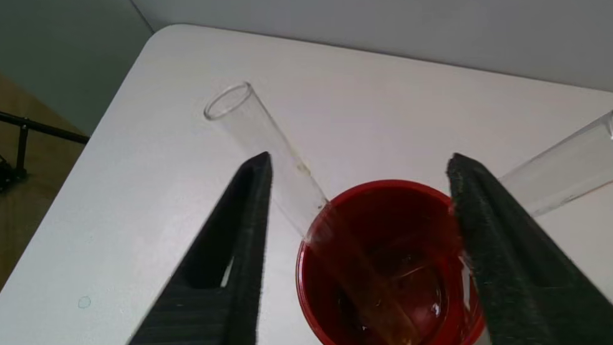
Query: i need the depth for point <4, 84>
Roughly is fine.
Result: 158 cm
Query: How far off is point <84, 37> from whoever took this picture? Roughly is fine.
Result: 49 cm
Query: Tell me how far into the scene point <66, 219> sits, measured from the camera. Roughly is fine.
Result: 32 cm
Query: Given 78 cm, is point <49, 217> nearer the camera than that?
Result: yes
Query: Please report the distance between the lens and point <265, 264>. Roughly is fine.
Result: 27 cm
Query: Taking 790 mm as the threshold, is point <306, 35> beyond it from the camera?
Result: no
